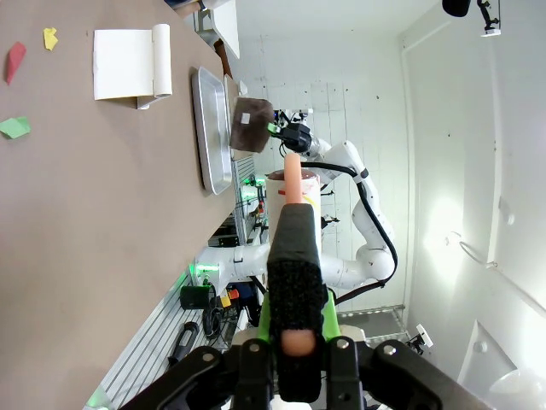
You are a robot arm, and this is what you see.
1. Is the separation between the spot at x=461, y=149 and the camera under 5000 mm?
Yes
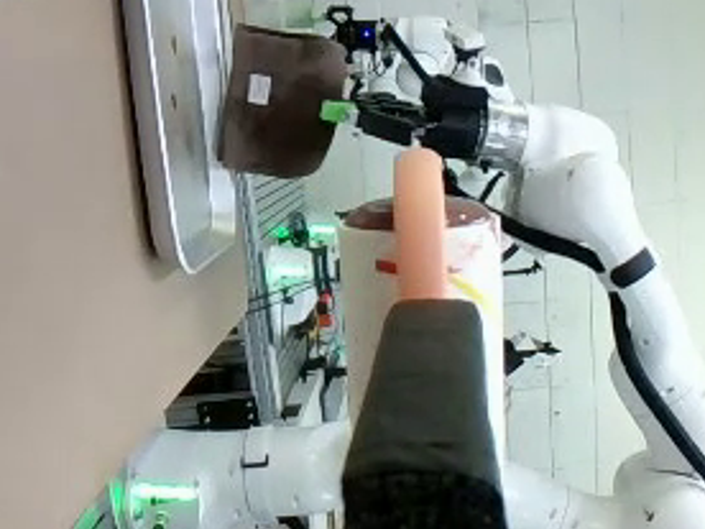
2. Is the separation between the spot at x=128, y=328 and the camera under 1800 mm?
Yes
